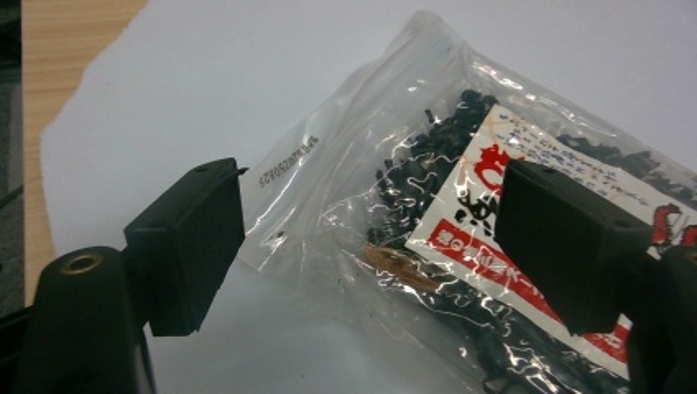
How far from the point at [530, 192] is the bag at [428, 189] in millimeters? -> about 63 mm
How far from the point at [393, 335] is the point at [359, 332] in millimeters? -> about 14 mm
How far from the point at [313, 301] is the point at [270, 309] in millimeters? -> about 17 mm
